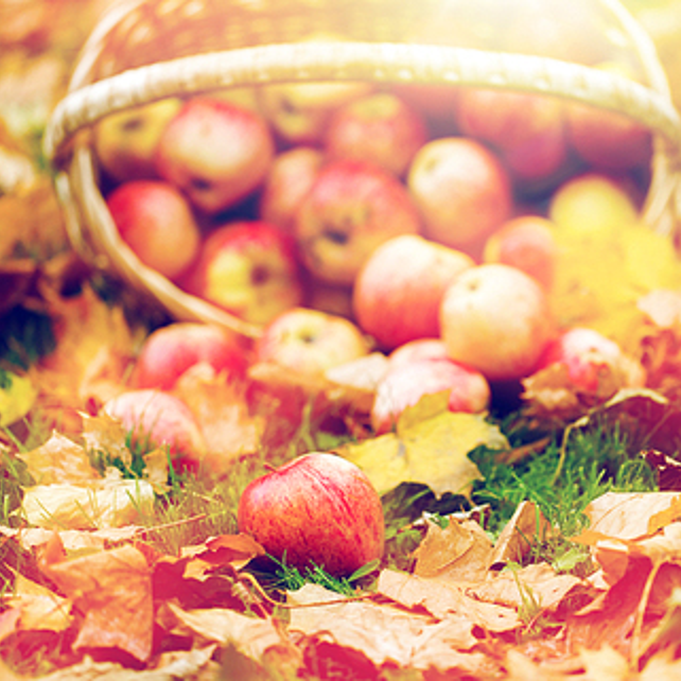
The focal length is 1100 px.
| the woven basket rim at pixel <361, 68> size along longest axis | 397 millimetres |
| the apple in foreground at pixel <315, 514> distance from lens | 557 millimetres |
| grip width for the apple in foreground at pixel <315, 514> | 75 millimetres |
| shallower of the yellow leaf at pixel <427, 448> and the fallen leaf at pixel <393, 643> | the fallen leaf |
